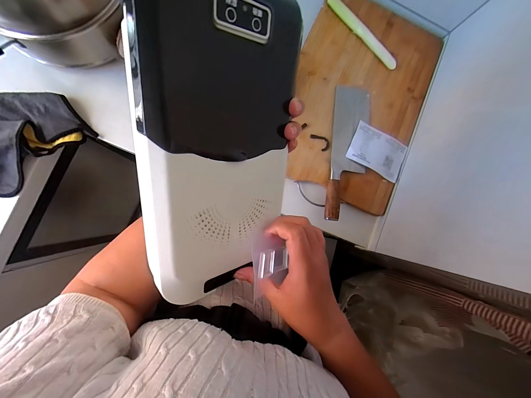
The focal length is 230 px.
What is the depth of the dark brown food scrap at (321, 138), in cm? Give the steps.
Opposite edges: (312, 134), (326, 150)
Actual size ≈ 5.1 cm
Size in pixels = sqrt((326 - 312)^2 + (150 - 134)^2) = 21 px
Depth = focal length * actual size / size in pixels = 230 * 5.1 / 21 = 55.9 cm
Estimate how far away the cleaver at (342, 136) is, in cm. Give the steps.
Opposite edges: (348, 85), (336, 220)
Actual size ≈ 30.7 cm
Size in pixels = sqrt((348 - 336)^2 + (220 - 85)^2) = 136 px
Depth = focal length * actual size / size in pixels = 230 * 30.7 / 136 = 51.9 cm
